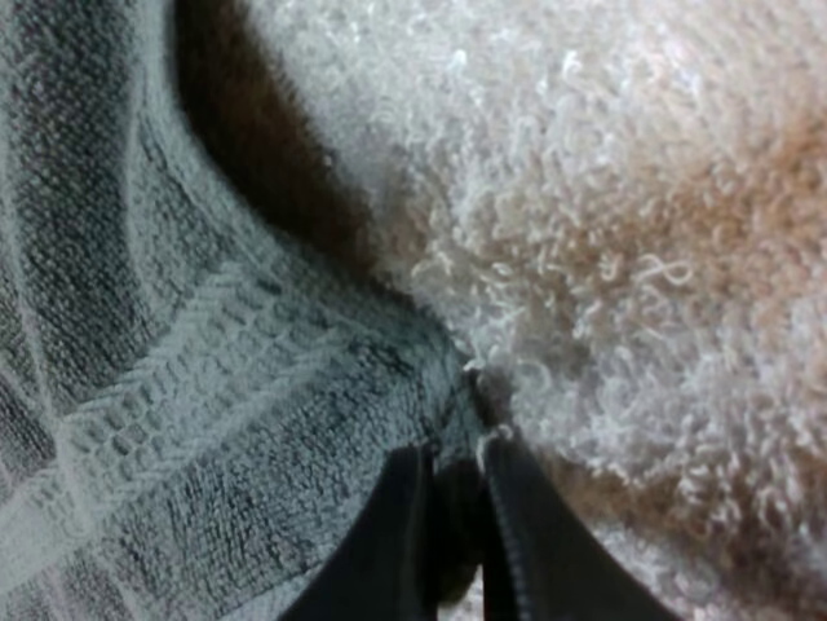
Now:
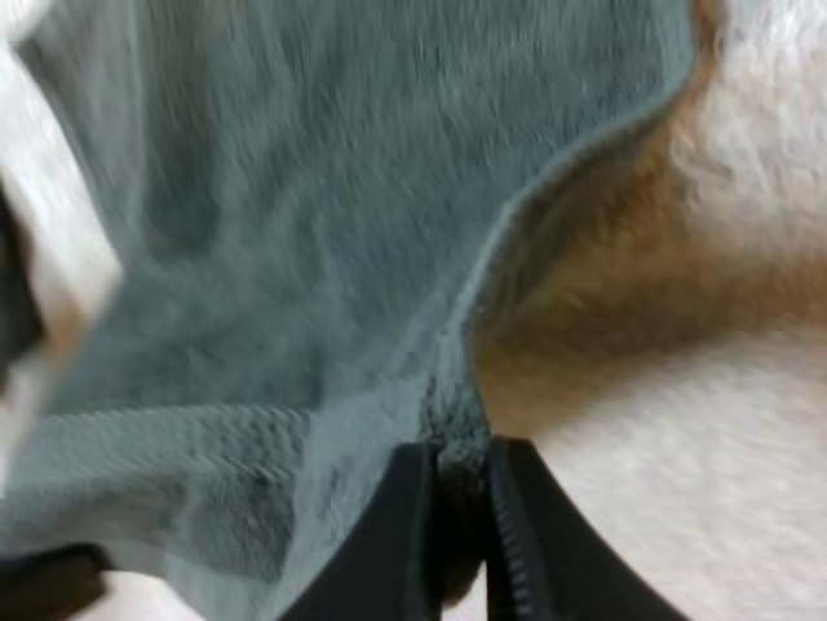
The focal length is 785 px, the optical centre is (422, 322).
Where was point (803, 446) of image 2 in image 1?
out of view
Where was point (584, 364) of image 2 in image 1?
out of view
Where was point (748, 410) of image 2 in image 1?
out of view
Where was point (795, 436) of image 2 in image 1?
out of view
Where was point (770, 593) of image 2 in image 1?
out of view
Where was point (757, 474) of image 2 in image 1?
out of view
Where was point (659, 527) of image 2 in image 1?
out of view
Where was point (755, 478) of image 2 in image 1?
out of view
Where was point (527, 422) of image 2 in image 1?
out of view
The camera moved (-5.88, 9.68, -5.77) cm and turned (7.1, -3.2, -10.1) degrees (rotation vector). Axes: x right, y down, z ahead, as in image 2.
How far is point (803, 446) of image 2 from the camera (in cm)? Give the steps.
Match in image 1: out of view, so can't triangulate
Depth ≈ 19.1 cm
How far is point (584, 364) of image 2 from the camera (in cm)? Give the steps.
Match in image 1: out of view, so can't triangulate
Depth ≈ 22.7 cm
